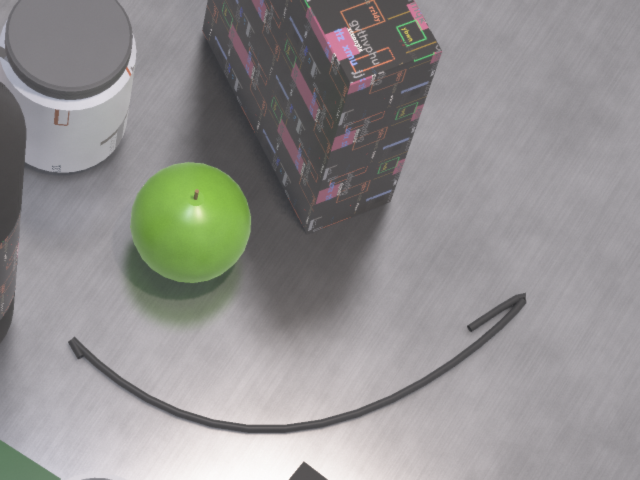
The scene depth at the point at (143, 208) is 5.7 ft.
The distance from the camera to the jar @ (69, 78) comes out to 5.6 ft.
Seen from the camera, the box @ (328, 93) lies at a depth of 5.4 ft.
The camera sees the point at (181, 131) at a depth of 6.0 ft.
The depth of the point at (308, 263) is 5.9 ft.
Looking through the camera, the point at (244, 39) is about 5.8 ft away.
distance from the box @ (328, 93) to the jar @ (69, 78) is roughly 0.5 ft
In camera coordinates, the point at (629, 195) has a depth of 6.0 ft.
